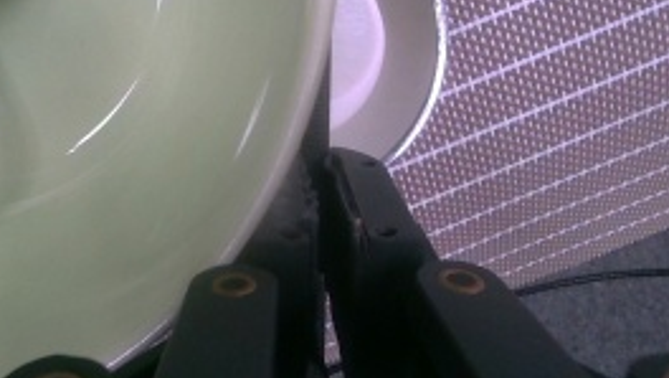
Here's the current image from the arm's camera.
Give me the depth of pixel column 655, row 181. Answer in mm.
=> 171 mm
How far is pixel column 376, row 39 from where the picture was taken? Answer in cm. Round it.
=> 12 cm
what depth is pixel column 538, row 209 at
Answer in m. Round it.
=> 0.16 m
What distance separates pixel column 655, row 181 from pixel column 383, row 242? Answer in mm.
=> 127 mm
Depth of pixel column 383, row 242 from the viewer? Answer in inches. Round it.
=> 3 in
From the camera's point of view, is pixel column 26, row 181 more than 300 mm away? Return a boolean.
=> False
